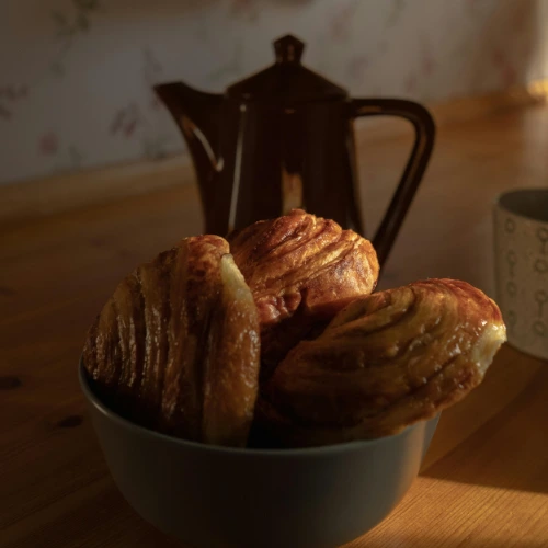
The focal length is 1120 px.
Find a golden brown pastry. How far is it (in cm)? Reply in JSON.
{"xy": [383, 365], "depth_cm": 50.5}
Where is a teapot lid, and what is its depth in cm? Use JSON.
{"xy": [286, 79], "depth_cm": 79.1}
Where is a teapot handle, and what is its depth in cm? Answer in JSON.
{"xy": [410, 169], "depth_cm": 79.8}
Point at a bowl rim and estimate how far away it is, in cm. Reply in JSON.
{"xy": [236, 452], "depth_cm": 48.7}
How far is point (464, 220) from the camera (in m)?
1.07
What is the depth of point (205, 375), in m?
0.51
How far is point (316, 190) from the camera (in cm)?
79.0
